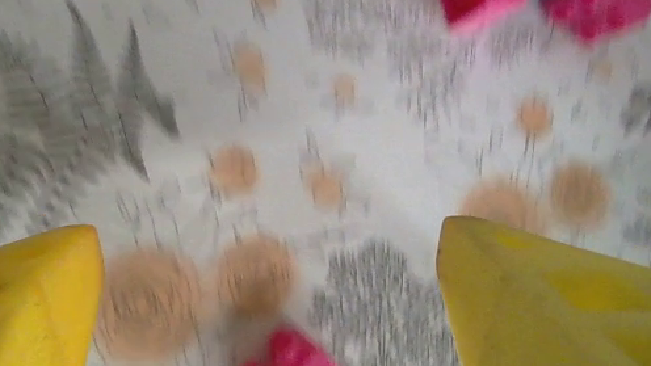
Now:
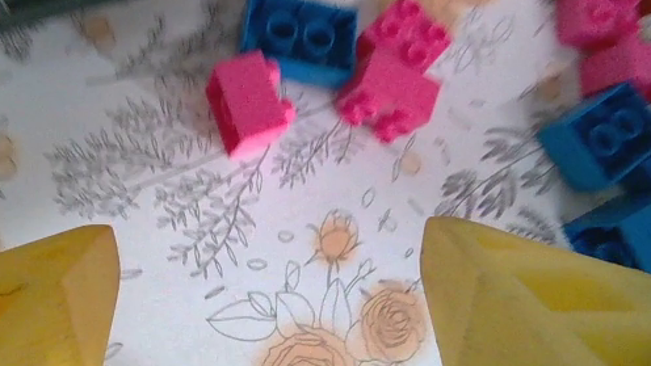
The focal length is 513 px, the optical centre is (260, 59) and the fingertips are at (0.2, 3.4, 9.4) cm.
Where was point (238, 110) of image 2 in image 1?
out of view
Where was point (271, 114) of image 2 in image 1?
out of view
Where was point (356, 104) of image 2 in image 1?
[577, 2]
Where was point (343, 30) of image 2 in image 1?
out of view
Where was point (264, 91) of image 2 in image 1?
out of view
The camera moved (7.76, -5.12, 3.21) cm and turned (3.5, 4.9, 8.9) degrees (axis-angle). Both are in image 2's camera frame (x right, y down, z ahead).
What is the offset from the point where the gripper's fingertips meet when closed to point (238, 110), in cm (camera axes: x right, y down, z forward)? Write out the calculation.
In image 1: out of view, so can't triangulate
Depth ≈ 18.6 cm
Right of the camera = (x − centre x) × depth ÷ focal length = (238 − 260) × 18.6 ÷ 513 = -0.8 cm
Down from the camera = (y − centre y) × depth ÷ focal length = (110 − 59) × 18.6 ÷ 513 = 1.8 cm
Offset = (right, down, depth) − fingertips = (-0.8, 1.8, 18.6) − (0.2, 3.4, 9.4) = (-1.0, -1.6, 9.2) cm
If I closed now, would that point be between the fingertips? no
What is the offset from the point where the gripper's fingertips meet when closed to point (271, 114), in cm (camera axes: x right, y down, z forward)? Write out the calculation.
In image 1: out of view, so can't triangulate
Depth ≈ 18.7 cm
Right of the camera = (x − centre x) × depth ÷ focal length = (271 − 260) × 18.7 ÷ 513 = 0.4 cm
Down from the camera = (y − centre y) × depth ÷ focal length = (114 − 59) × 18.7 ÷ 513 = 2.0 cm
Offset = (right, down, depth) − fingertips = (0.4, 2.0, 18.7) − (0.2, 3.4, 9.4) = (0.2, -1.4, 9.3) cm
If I closed now, would that point be between the fingertips? no
